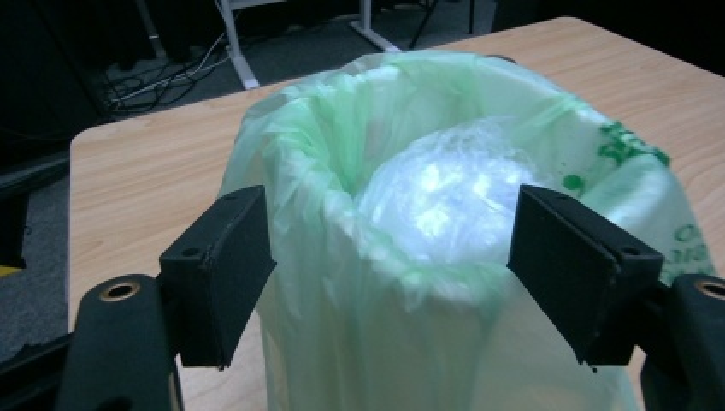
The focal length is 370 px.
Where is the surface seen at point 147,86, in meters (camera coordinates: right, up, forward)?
(-0.990, 0.550, 1.699)

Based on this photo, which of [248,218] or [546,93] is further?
[546,93]

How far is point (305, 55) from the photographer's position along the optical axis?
1.96 meters

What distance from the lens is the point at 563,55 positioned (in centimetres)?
56.1

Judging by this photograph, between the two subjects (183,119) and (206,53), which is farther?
(206,53)

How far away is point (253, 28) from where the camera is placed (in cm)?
203.4

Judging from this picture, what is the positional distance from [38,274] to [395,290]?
130.0cm

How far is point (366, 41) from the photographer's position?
6.889 feet

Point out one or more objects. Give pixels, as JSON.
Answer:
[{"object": "clear wad", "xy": [445, 194]}, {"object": "bag", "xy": [428, 257]}]

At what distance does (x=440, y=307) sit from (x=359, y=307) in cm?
2.4

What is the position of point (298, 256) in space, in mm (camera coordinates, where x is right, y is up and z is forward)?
(-22, -17, 126)

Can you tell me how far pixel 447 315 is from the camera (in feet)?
0.33

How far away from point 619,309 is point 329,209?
77 mm

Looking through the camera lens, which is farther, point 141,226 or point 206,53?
point 206,53

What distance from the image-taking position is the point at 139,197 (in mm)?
338

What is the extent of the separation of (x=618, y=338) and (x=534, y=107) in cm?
11.6

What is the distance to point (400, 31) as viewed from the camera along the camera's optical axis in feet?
6.92

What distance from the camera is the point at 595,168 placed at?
14.8 centimetres
